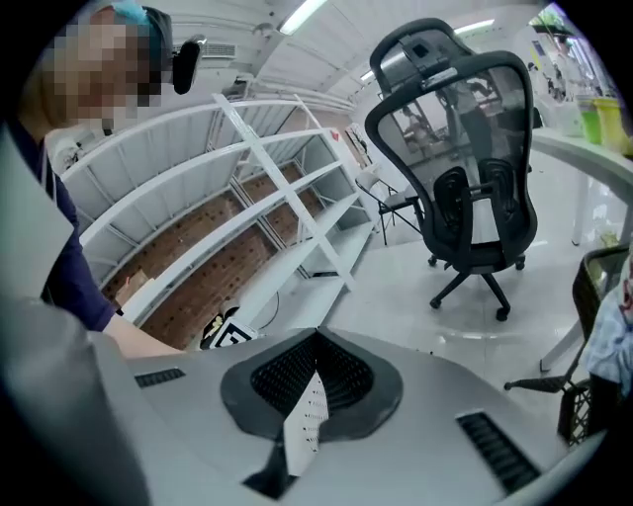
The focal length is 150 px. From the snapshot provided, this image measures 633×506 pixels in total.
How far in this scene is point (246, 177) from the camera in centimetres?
136.8

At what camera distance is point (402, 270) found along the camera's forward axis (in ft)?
3.720

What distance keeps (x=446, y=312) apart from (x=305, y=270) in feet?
4.473

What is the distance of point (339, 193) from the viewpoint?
1.898 metres

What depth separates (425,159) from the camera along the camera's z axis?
0.365 meters

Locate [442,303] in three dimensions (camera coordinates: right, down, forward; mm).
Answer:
(735, 288, 710)

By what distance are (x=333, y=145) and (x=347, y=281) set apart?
1.537 metres

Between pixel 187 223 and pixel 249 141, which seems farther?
pixel 187 223

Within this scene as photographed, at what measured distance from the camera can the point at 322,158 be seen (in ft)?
5.571

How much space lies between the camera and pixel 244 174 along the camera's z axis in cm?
130.9

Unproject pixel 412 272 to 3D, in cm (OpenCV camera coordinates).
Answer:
(73.9, 13.3, 104.7)

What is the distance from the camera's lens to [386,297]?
1.015 metres

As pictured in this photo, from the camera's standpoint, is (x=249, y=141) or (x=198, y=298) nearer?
(x=249, y=141)

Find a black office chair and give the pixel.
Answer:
[466, 179]

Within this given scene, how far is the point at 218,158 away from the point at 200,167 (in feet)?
0.436

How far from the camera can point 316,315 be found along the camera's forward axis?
104.6 centimetres

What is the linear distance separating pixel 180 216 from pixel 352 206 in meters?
1.835

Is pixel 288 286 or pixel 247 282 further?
pixel 288 286
